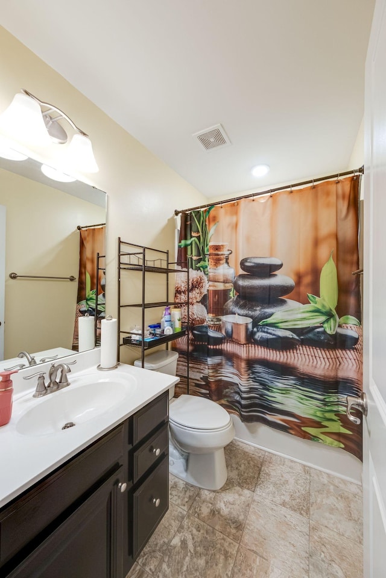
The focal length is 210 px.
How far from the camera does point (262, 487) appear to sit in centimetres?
139

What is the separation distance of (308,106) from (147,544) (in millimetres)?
2630

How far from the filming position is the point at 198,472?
140 centimetres

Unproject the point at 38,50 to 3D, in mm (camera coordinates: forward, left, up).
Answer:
(1016, 739, 1143)

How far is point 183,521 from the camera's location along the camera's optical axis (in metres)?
1.19

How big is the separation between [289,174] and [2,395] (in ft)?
8.34

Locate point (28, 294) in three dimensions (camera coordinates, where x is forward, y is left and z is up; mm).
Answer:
(1003, 779, -24)

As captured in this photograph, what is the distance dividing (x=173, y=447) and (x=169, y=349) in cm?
74

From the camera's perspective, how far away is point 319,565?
1.00 m

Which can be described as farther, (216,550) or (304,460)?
(304,460)

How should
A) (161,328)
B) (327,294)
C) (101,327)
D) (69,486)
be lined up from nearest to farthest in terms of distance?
(69,486) → (101,327) → (327,294) → (161,328)

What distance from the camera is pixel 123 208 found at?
1.50m

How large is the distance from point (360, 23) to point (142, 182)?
137cm

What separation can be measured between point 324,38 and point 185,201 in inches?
55.7

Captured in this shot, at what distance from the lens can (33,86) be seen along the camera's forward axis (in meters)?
1.02

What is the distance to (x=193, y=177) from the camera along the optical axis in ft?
6.91

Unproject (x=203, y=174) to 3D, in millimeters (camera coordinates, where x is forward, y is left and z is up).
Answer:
(2045, -102, 1106)

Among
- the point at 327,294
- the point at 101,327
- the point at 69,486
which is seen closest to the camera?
the point at 69,486

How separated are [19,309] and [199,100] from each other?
1.51 meters

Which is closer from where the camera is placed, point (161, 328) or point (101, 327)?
point (101, 327)

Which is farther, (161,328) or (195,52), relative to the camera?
(161,328)

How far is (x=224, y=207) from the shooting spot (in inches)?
72.6

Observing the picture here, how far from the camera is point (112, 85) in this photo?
1191 mm
